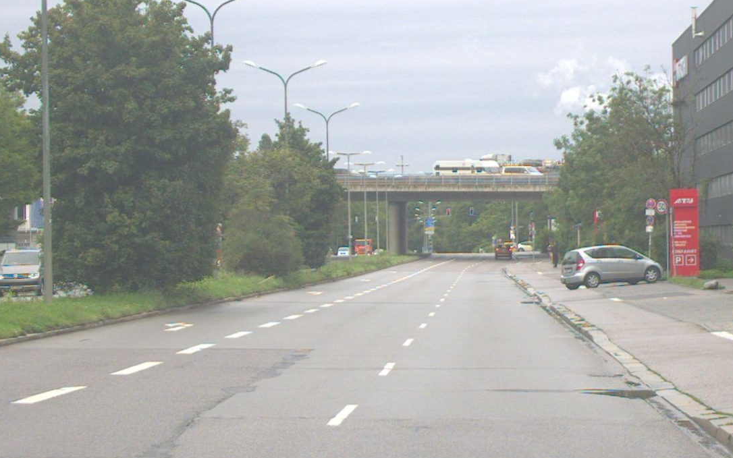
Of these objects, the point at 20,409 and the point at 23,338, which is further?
the point at 23,338

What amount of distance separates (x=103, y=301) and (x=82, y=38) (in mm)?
10923

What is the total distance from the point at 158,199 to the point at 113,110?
94.7 inches

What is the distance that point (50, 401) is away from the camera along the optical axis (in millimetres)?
23306

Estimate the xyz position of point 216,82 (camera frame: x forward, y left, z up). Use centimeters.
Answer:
(5772, 371, 361)

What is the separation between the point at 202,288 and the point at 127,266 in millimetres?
6721

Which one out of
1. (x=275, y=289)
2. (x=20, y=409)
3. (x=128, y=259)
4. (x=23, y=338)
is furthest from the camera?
(x=275, y=289)

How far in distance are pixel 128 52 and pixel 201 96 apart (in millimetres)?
2064

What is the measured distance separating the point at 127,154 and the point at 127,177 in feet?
3.48

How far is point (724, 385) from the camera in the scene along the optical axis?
83.6 ft

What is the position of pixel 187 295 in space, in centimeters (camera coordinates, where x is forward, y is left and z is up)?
(5625, 434, -160)

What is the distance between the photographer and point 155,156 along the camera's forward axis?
57.4 m

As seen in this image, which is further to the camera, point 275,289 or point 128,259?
point 275,289

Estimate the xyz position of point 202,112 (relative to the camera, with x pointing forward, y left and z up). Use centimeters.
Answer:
(5737, 406, 285)

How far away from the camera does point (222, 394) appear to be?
973 inches

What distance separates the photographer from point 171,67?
187 ft

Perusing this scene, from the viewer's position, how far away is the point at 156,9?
5733 centimetres

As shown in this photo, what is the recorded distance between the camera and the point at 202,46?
57917 mm

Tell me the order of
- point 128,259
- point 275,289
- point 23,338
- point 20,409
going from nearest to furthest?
point 20,409 → point 23,338 → point 128,259 → point 275,289

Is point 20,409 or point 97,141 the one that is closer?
point 20,409

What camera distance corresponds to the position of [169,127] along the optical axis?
56.8 m

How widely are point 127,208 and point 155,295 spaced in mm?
2687

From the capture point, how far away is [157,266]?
187 feet
